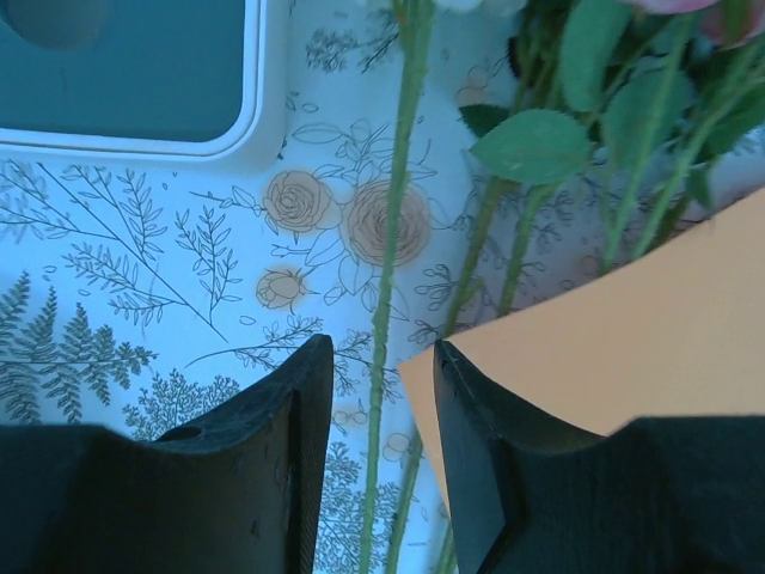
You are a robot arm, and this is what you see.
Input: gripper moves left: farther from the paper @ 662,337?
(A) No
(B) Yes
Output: B
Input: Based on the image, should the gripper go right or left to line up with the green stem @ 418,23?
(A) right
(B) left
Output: A
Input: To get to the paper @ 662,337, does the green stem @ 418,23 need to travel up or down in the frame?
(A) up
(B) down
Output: B
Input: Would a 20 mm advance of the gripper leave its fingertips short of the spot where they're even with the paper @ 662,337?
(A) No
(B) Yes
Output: B
